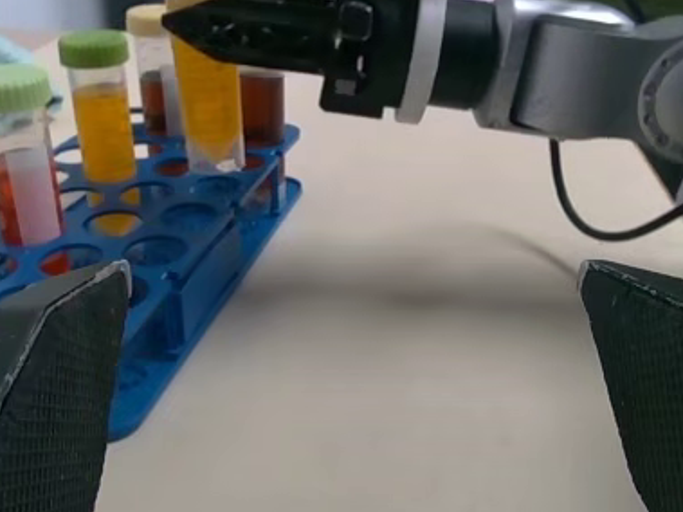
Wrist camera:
Measured in 3D, the distance from the spot at <155, 65> to the spot at <487, 361> is 0.248 metres.
The vector from the spot at <638, 40> to the spot at <673, 437> has a length of 0.250 metres.
The picture puts the spot at <487, 361> at a depth of 0.316 metres.
Of the spot at <264, 352> and the spot at <339, 188>, the camera is farther from the spot at <339, 188>.
